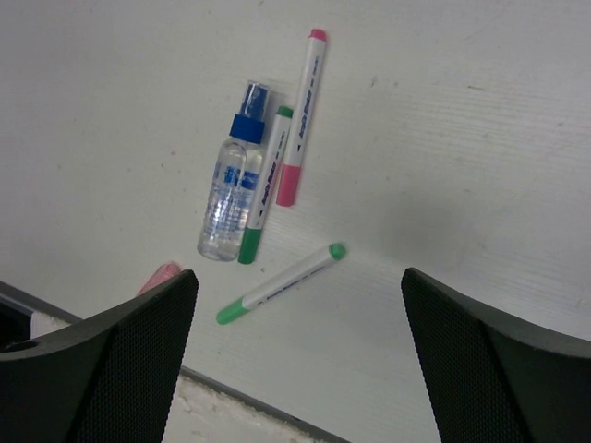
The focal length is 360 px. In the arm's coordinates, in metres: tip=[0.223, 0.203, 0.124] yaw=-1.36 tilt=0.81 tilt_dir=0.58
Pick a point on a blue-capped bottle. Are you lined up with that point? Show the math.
Blue-capped bottle: at (236, 171)
Going straight down, the gripper lands at: (360, 230)
Offset right in the picture ≈ -0.085 m
Offset up in the picture ≈ 0.043 m
Picture right, in the arm's axes = (cos(yaw), sin(yaw)) = (cos(-1.36), sin(-1.36)) = (0.209, -0.978)
Picture up, in the arm's axes = (-sin(yaw), cos(yaw)) = (0.978, 0.209)
Move = offset right · picture right + offset up · picture up = -0.085 · (0.209, -0.978) + 0.043 · (0.978, 0.209) = (0.024, 0.092) m
New position = tip + move = (0.223, 0.203) + (0.024, 0.092) = (0.247, 0.295) m
Length of the move = √(0.024² + 0.092²) = 0.095 m
Lined up (within 0.02 m)? 0.095 ≥ 0.02, so no
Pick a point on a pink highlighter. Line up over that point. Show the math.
Pink highlighter: at (317, 41)
Going straight down, the gripper lands at: (360, 230)
Offset right in the picture ≈ -0.030 m
Offset up in the picture ≈ 0.129 m
Picture right, in the arm's axes = (cos(yaw), sin(yaw)) = (cos(-1.36), sin(-1.36)) = (0.209, -0.978)
Picture up, in the arm's axes = (-sin(yaw), cos(yaw)) = (0.978, 0.209)
Move = offset right · picture right + offset up · picture up = -0.030 · (0.209, -0.978) + 0.129 · (0.978, 0.209) = (0.120, 0.056) m
New position = tip + move = (0.223, 0.203) + (0.120, 0.056) = (0.343, 0.259) m
Length of the move = √(0.120² + 0.056²) = 0.132 m
Already lined up (within 0.02 m)? 0.132 ≥ 0.02, so no
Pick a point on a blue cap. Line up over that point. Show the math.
Blue cap: at (247, 128)
Going straight down, the gripper lands at: (360, 230)
Offset right in the picture ≈ -0.075 m
Offset up in the picture ≈ 0.071 m
Picture right, in the arm's axes = (cos(yaw), sin(yaw)) = (cos(-1.36), sin(-1.36)) = (0.209, -0.978)
Picture up, in the arm's axes = (-sin(yaw), cos(yaw)) = (0.978, 0.209)
Move = offset right · picture right + offset up · picture up = -0.075 · (0.209, -0.978) + 0.071 · (0.978, 0.209) = (0.054, 0.088) m
New position = tip + move = (0.223, 0.203) + (0.054, 0.088) = (0.277, 0.291) m
Length of the move = √(0.054² + 0.088²) = 0.103 m
Already lined up (within 0.02 m)? 0.103 ≥ 0.02, so no
